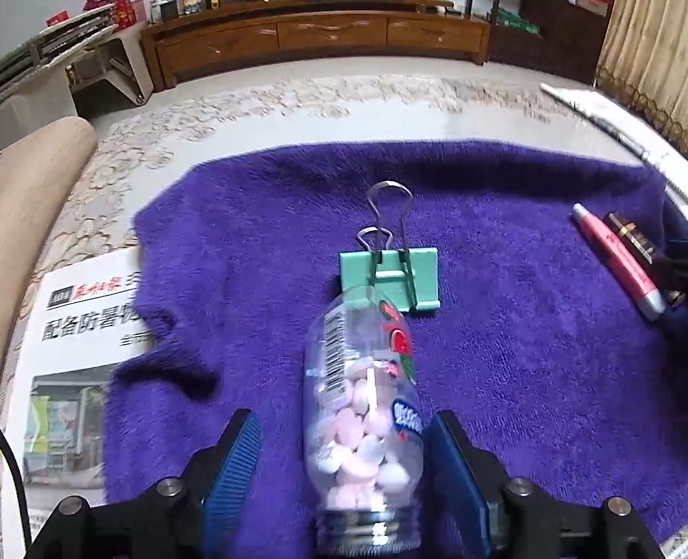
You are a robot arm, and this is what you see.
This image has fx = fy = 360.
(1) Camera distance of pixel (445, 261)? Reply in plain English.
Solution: Its depth is about 16.8 cm.
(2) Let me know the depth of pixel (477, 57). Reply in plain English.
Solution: It's 168.9 cm away.
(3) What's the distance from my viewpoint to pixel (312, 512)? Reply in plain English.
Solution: I'd say 9.9 cm.
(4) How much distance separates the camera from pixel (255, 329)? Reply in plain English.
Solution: 14.4 cm from the camera.
